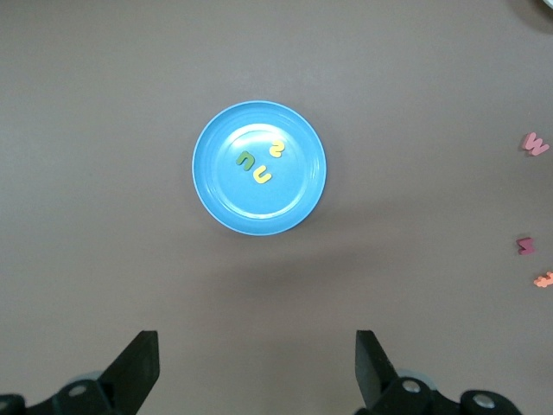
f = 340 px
**distance from fingertips to the blue plate at pixel (260, 162), in meters? Format: JSON**
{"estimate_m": 0.369}

